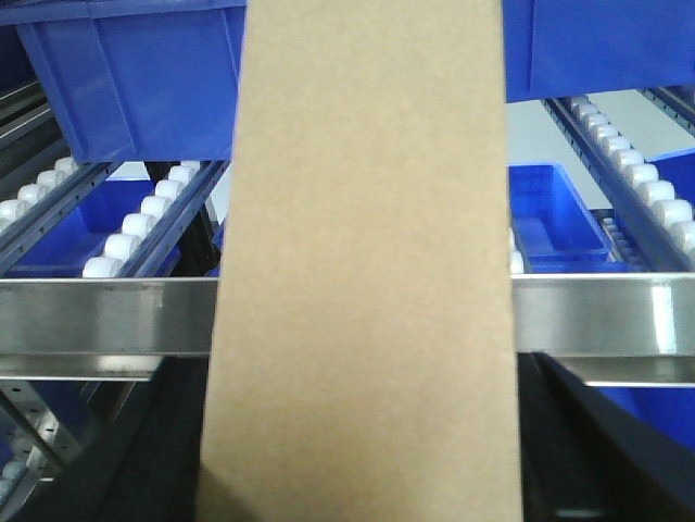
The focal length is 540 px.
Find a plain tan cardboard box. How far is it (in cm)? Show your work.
Position in the image: (365, 272)
Edges: (223, 261), (508, 261)
Size in the image = 508 - 223 = 285 px
Real size ≈ 4.6 cm
Distance from the camera = focal length × real size / size in the image = 540 × 4.6 / 285 = 8.7 cm
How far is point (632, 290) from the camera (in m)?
0.354
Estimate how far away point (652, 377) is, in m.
0.375
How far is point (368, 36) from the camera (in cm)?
9.9
